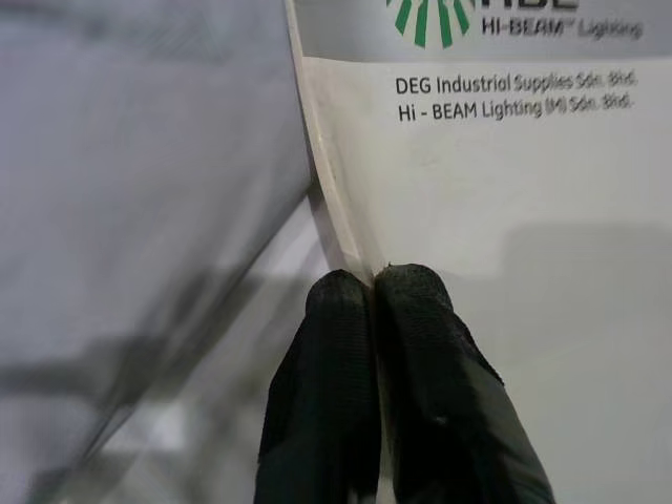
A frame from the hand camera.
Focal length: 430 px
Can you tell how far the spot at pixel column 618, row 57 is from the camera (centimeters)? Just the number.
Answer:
14.0
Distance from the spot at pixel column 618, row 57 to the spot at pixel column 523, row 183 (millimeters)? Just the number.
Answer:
60
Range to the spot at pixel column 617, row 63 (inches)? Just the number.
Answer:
5.5
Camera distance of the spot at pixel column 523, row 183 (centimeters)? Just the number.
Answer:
12.7
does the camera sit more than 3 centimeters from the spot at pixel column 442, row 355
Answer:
yep
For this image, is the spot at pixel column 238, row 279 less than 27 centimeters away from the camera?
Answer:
yep
